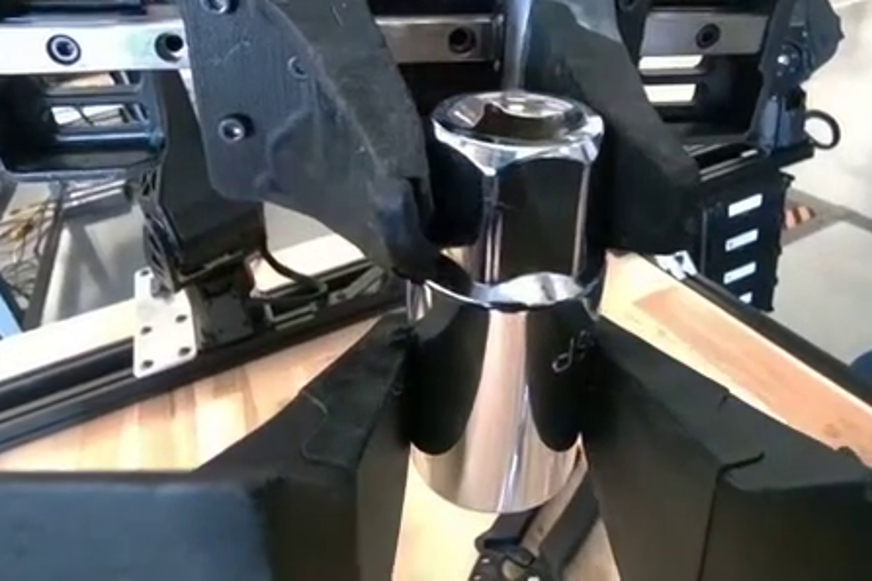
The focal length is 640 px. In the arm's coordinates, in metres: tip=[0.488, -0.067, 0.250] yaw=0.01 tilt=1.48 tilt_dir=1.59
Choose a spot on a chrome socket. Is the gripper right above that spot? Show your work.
Chrome socket: at (515, 300)
Spot straight below the gripper: (505, 344)
Offset right in the image ≈ 0.003 m
Offset up in the image ≈ -0.019 m (measured parallel to the ground, though from here the point appears above the landing spot)
Image right, in the arm's axes = (cos(yaw), sin(yaw)) = (cos(0.01), sin(0.01)) = (1.000, 0.010)
Image up, in the arm's axes = (-sin(yaw), cos(yaw)) = (-0.010, 1.000)
Move = offset right * image right + offset up * image up = 0.003 * (1.000, 0.010) + (-0.019) * (-0.010, 1.000) = (0.003, -0.019) m
New position = tip + move = (0.488, -0.067) + (0.003, -0.019) = (0.491, -0.086) m
Length of the move = sqrt(0.003^2 + (-0.019)^2) = 0.019 m
Lined up (within 0.02 m)? 0.019 < 0.02, so yes
